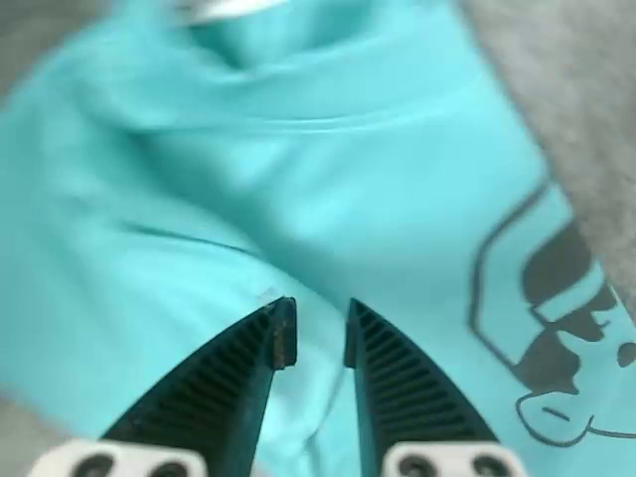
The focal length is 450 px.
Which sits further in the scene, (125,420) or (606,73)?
(606,73)

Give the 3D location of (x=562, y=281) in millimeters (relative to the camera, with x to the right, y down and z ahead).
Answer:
(81, 15, 156)

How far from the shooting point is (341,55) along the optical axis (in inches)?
4.95

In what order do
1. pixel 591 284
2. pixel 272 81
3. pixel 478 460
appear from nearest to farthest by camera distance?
1. pixel 478 460
2. pixel 272 81
3. pixel 591 284

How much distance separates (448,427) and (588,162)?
10.6 centimetres

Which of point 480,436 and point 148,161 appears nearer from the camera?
point 480,436

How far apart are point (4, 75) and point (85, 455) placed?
4.75 inches

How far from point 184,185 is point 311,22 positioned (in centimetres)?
6.2

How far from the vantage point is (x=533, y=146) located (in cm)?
14.3

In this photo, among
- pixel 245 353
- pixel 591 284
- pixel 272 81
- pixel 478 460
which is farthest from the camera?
pixel 591 284

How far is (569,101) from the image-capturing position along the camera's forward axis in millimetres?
138

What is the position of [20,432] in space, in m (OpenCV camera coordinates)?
(-0.134, 0.084, 0.194)

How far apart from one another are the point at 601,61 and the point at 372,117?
2.75 inches

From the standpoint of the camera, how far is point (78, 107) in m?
0.13

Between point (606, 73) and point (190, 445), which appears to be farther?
point (606, 73)

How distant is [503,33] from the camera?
13.0cm

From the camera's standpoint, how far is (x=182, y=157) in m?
0.14

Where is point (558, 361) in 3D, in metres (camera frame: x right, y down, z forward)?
(0.086, 0.045, 0.167)

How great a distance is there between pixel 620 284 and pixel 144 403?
0.16 metres

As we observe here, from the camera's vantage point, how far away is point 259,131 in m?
0.14

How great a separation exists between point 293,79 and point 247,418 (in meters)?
0.09

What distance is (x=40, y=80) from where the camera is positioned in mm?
132

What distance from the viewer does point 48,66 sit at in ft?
0.43
